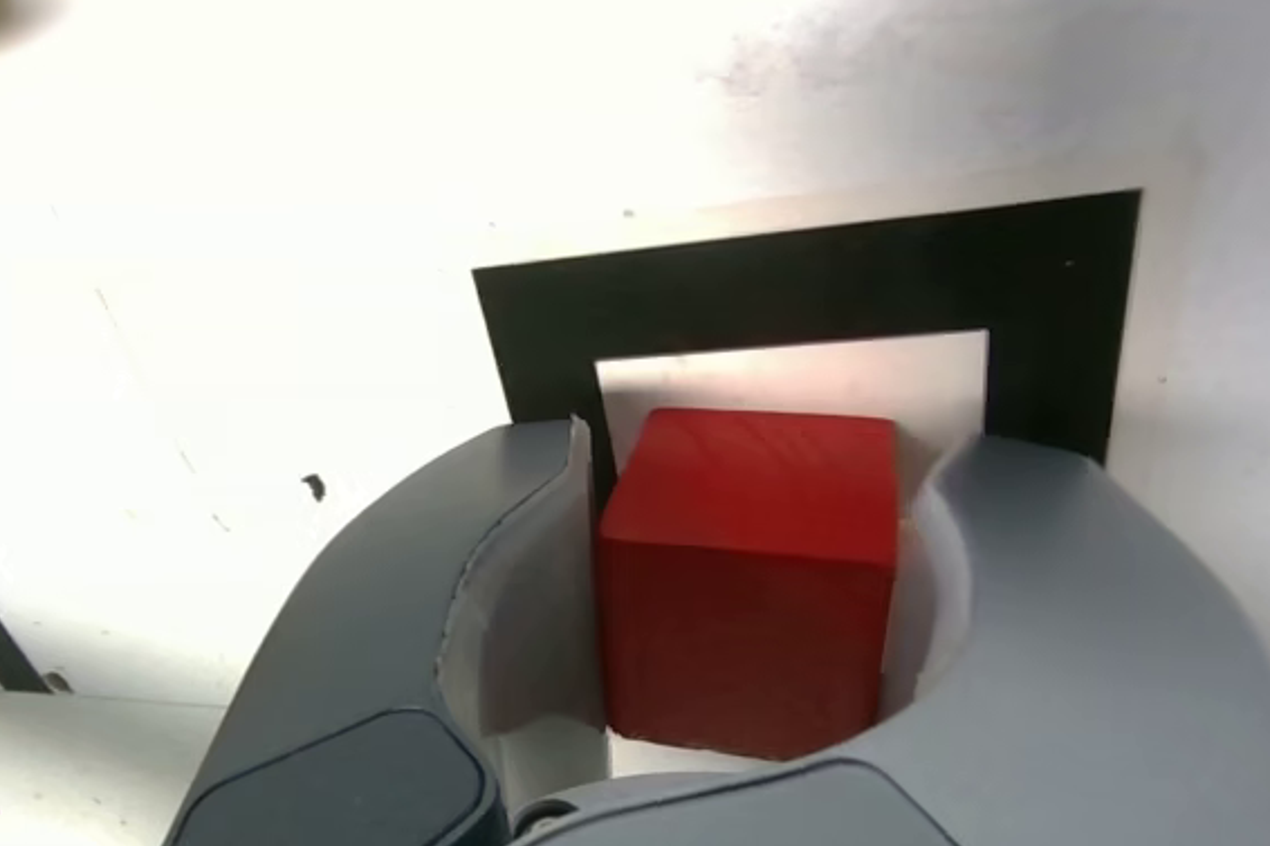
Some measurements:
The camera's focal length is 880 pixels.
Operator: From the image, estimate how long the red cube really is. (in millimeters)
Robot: About 54 millimetres
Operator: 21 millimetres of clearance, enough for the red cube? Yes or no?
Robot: No
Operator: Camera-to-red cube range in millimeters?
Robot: About 121 millimetres
